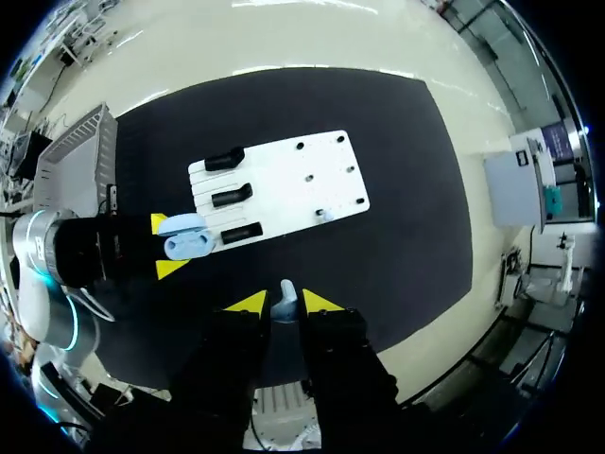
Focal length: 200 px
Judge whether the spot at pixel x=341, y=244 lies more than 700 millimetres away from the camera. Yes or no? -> no
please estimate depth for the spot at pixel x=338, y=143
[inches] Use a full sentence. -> The estimated depth of the spot at pixel x=338, y=143 from the camera is 13.6 inches.
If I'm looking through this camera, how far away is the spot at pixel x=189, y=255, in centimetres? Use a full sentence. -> The spot at pixel x=189, y=255 appears at a camera distance of 16.3 centimetres.
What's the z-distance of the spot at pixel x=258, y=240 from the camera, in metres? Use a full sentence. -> The range from the camera to the spot at pixel x=258, y=240 is 0.321 metres.
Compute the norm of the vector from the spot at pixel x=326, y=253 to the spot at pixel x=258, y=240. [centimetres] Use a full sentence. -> The spot at pixel x=326, y=253 and the spot at pixel x=258, y=240 sit about 11.7 centimetres from each other.
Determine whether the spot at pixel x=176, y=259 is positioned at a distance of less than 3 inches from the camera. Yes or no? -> no
